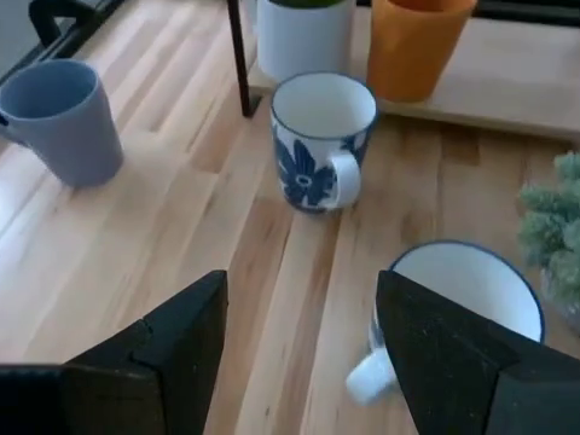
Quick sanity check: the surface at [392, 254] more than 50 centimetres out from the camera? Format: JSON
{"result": false}

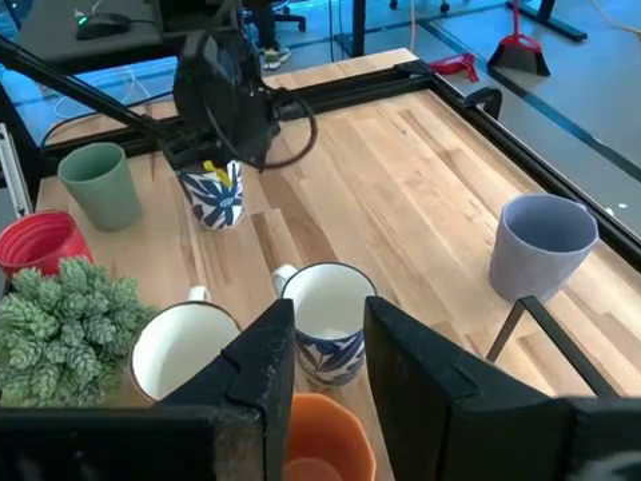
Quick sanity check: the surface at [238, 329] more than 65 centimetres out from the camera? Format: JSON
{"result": false}

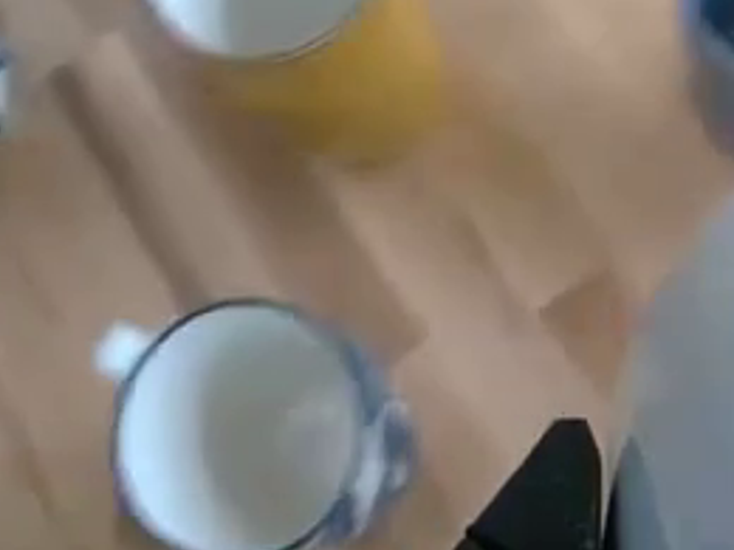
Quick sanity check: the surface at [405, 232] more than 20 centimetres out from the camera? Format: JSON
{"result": true}

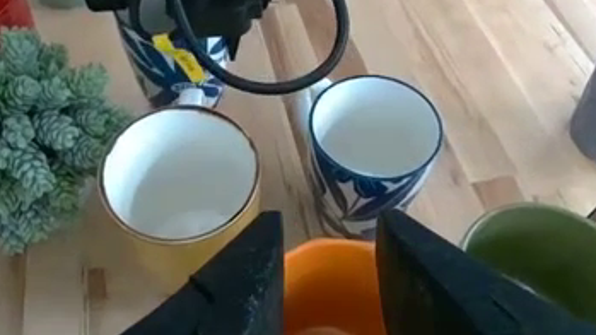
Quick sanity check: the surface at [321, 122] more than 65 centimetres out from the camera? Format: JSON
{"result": false}

